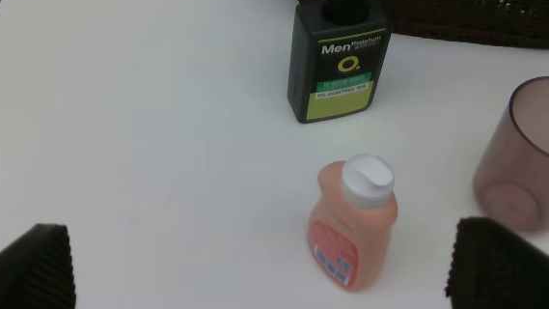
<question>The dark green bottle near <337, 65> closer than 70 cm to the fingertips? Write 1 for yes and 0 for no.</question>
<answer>1</answer>
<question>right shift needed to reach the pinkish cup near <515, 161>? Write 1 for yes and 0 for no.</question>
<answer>1</answer>
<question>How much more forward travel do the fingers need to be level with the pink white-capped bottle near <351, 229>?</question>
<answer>21.6 cm</answer>
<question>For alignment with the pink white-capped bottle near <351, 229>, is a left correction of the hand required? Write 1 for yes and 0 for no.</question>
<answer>0</answer>
